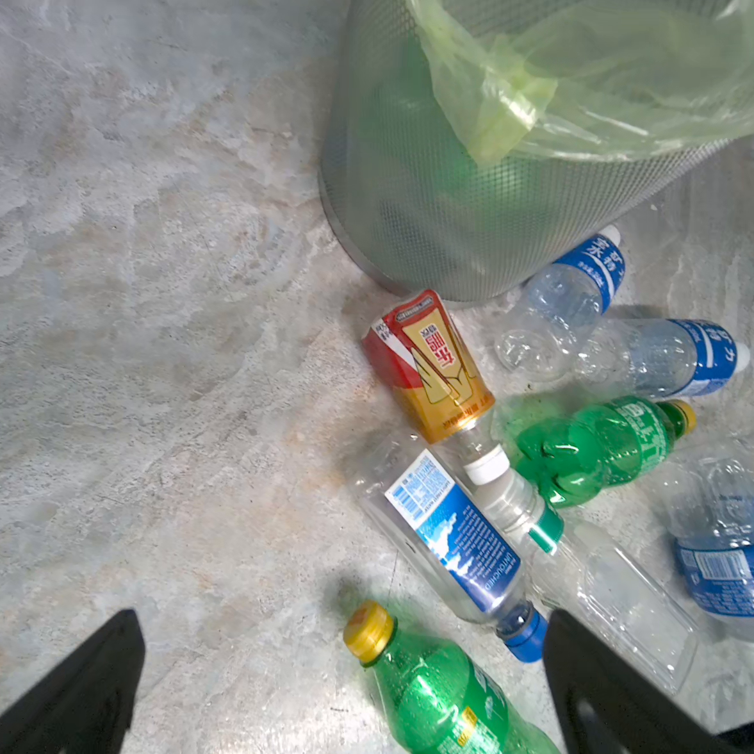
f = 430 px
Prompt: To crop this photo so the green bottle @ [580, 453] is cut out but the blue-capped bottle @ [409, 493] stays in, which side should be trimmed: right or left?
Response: Right.

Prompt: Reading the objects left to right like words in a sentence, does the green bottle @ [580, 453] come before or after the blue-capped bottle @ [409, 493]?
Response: After.

